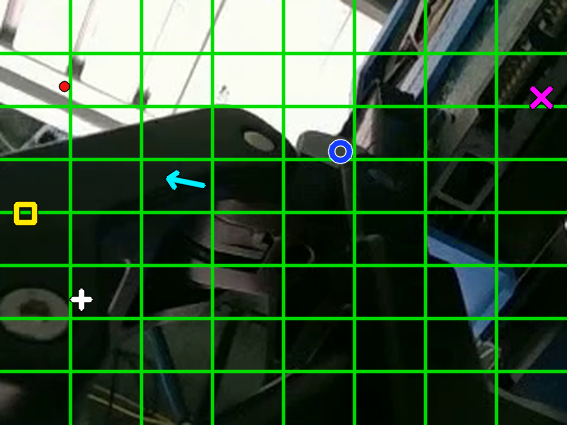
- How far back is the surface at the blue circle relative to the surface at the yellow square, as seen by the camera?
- 4.4 cm
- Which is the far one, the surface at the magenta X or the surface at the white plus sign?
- The surface at the magenta X
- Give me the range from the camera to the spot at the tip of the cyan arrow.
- 10.2 cm
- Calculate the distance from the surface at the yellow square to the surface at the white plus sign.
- 1.4 cm
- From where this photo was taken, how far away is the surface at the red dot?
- 45.6 cm
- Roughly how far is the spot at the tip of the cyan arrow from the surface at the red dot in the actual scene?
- 37.8 cm
